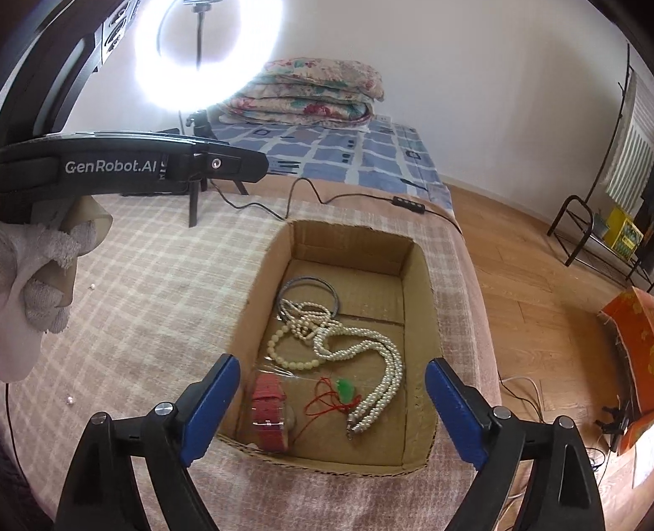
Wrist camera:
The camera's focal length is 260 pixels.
(1) The spot at pixel column 517, row 172 is how far from the camera in m?
Solution: 1.304
(2) Estimate depth: the spot at pixel column 324, row 77. Report lengths in m.
Solution: 0.827
(3) Where along the depth axis is the spot at pixel column 493, row 148, counting from the camera in m?
Solution: 1.268
(4) Is the spot at pixel column 241, row 80 more in the foreground than the spot at pixel column 492, row 207? (Y/N)
Solution: Y
(5) Please estimate how far the spot at pixel column 170, row 273 lies from the spot at pixel column 492, row 207. Report lengths in m.
Solution: 1.699
